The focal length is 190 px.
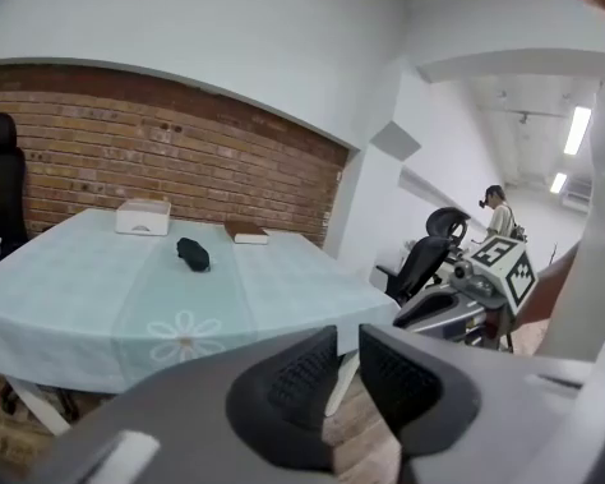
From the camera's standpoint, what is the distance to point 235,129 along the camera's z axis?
3.058 ft

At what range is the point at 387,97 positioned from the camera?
3.107 feet

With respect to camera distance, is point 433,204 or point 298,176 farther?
point 433,204

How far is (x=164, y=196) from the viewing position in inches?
35.20

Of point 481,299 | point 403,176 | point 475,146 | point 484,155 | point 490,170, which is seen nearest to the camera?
point 481,299

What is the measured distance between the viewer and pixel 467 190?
2.007m

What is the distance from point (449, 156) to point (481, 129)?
1.288m

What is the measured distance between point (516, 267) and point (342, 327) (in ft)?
1.467

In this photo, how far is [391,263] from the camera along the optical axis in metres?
1.820

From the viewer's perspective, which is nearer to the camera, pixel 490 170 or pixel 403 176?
pixel 403 176

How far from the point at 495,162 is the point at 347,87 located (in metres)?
3.750

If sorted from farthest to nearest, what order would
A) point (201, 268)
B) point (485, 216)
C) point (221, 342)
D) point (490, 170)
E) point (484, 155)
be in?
point (485, 216)
point (490, 170)
point (484, 155)
point (201, 268)
point (221, 342)

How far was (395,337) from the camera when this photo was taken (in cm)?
7.6

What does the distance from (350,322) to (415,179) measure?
62.52 inches

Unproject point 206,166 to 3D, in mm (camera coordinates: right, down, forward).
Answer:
(-510, -382, 939)

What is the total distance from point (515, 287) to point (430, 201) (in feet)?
7.361

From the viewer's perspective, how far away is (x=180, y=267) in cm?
52.5

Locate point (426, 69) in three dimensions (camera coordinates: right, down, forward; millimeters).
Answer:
(779, -1177, 841)

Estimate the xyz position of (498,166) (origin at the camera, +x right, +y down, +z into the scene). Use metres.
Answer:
(3.901, -1.554, 2.502)

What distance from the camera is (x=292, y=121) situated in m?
1.035

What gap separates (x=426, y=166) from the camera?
4.799ft

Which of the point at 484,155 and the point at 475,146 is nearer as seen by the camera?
the point at 475,146

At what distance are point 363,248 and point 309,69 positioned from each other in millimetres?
1185
